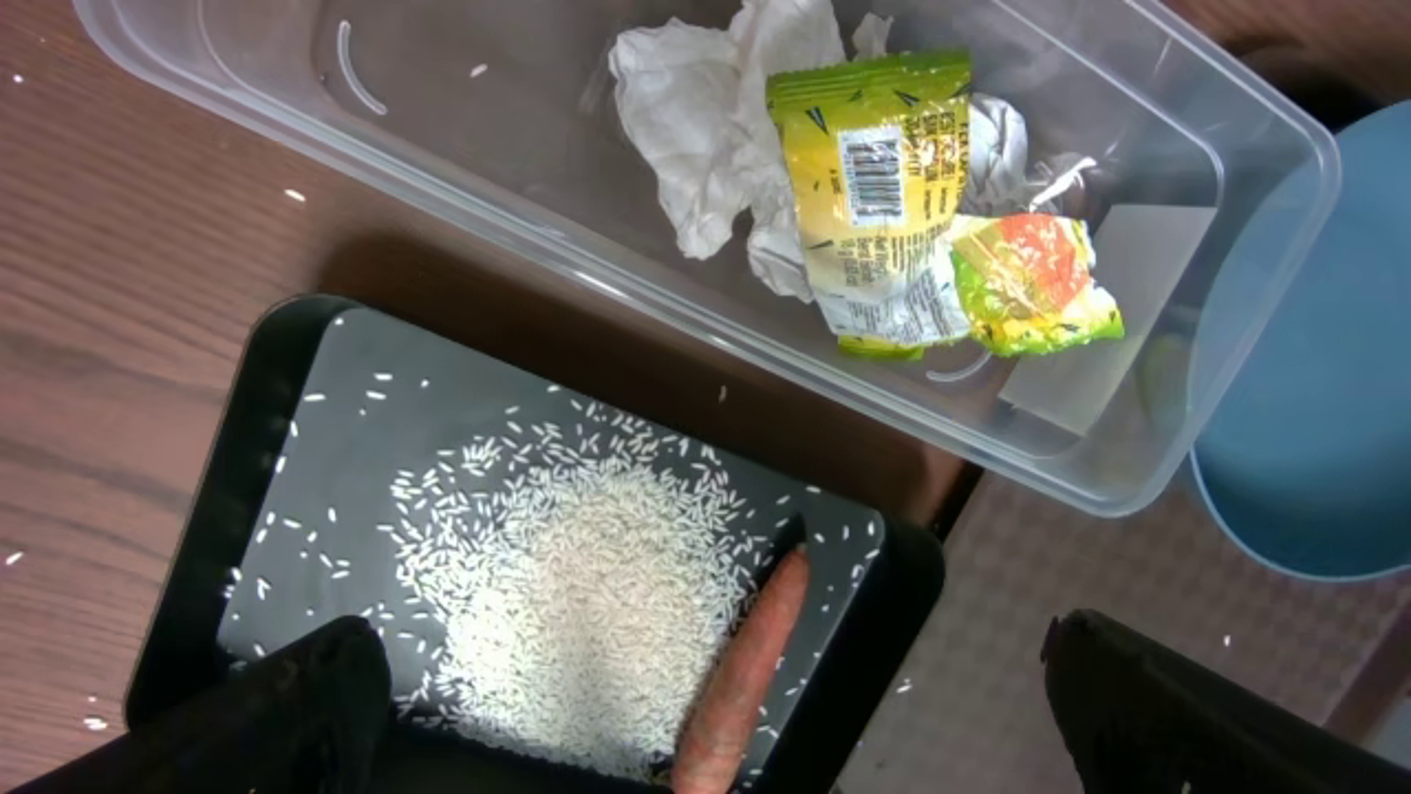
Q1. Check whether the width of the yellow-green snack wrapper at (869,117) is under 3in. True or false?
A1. true

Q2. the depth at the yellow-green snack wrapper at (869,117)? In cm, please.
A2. 20.3

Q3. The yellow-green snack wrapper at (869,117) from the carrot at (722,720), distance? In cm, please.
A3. 24.9

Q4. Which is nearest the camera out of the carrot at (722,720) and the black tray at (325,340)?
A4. black tray

